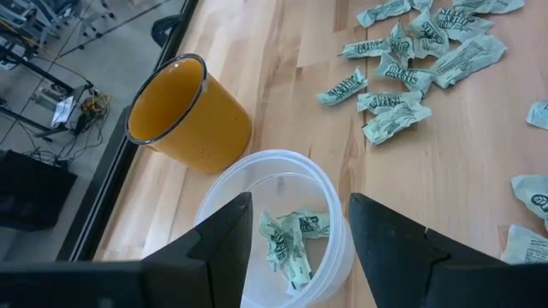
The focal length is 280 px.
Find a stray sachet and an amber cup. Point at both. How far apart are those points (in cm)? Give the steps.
Stray sachet: at (480, 51), depth ~ 23.6 cm
Amber cup: at (189, 121), depth ~ 25.7 cm
Difference across the image ~ 26.2 cm
Depth difference = 25.7 - 23.6 = 2.1 cm
Straight-line distance = sqrt(difference across the image**2 + depth difference**2) = sqrt(26.2**2 + 2.1**2) = 26.3 cm
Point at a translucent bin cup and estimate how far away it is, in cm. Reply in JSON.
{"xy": [280, 170], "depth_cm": 19.9}
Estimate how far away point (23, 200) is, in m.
2.01
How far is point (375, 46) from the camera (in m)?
0.29
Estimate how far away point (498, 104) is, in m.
0.21
